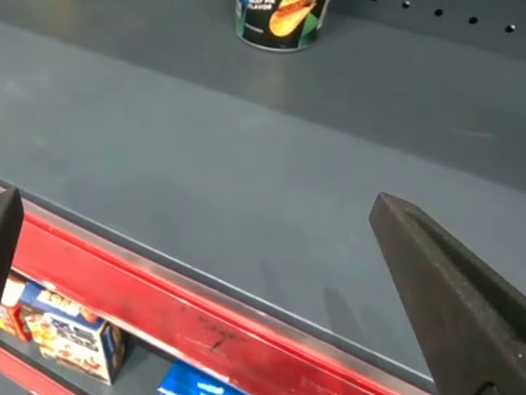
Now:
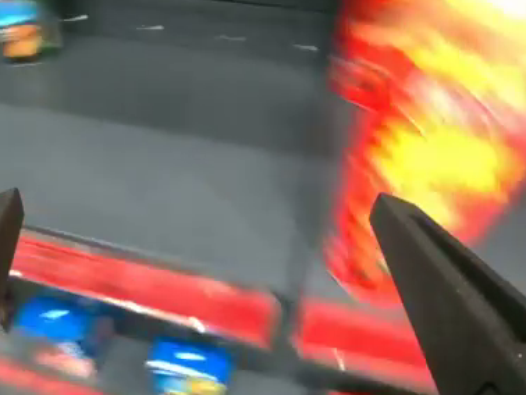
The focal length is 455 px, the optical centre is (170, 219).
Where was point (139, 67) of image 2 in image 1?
[447, 70]
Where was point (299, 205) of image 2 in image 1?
out of view
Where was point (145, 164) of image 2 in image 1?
[504, 220]
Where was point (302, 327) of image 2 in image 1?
out of view
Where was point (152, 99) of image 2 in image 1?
[480, 120]
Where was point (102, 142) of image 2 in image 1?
[428, 173]
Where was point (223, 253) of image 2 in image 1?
out of view
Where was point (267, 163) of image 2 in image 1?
out of view
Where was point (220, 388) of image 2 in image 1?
out of view
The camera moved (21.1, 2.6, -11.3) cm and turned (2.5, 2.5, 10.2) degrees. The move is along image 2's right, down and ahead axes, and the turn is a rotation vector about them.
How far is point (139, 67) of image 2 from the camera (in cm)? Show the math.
Match in image 1: (447, 70)
Lens distortion: small
Corrected for the turn = (447, 70) rotated by (-2.5, -2.5, -10.2) degrees = (389, 52)
Disparity in x = 389 − 139 = 250 px
Pixels from centre = 389 − 170 = 219 px
Depth = (focal length × move right − pixels from centre × move ahead) / disparity = (455 × 21.1 − 219 × (-11.3)) / 250 = (9600.5 − (-2474.7)) / 250 = 12075.2 / 250 = 48.3 cm
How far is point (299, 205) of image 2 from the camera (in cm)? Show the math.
Match in image 1: out of view, so can't triangulate
Depth by eye ≈ 35.9 cm
